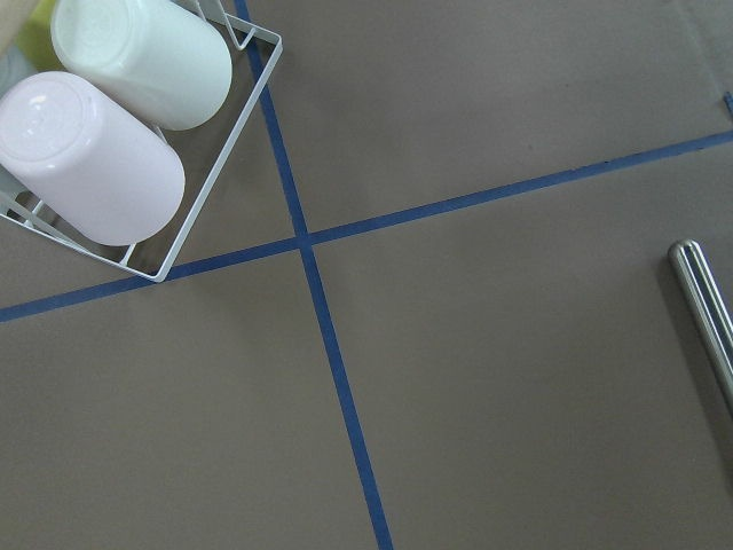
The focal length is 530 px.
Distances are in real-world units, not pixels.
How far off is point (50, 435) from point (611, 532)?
0.403 m

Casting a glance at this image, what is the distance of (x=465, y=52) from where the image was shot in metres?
0.467

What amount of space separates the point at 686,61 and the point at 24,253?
0.583 meters

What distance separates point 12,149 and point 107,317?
0.555ft

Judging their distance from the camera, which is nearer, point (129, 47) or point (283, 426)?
point (129, 47)

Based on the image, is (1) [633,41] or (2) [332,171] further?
(1) [633,41]

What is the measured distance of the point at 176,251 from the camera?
0.405 m

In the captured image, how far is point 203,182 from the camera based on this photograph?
420 millimetres

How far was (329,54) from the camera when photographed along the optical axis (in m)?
0.456

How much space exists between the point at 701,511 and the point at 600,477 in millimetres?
79

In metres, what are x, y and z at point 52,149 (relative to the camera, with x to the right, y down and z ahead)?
(-0.149, -0.061, 0.251)

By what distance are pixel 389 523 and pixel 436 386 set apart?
10.1cm

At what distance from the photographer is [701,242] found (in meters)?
0.443

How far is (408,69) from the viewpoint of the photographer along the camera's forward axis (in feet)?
1.505

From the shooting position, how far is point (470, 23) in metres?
0.474

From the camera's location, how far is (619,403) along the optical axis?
405mm

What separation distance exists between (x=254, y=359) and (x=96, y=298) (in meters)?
0.126

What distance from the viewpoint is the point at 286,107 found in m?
0.442

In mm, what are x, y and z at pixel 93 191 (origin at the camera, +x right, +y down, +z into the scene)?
(-141, -45, 275)

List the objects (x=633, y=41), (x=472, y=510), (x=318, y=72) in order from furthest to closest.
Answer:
(x=633, y=41), (x=318, y=72), (x=472, y=510)

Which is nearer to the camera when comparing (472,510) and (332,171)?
(472,510)

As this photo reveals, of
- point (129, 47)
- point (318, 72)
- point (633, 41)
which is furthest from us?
point (633, 41)

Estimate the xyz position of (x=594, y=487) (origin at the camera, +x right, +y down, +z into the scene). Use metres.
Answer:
(0.167, 0.153, 0.390)
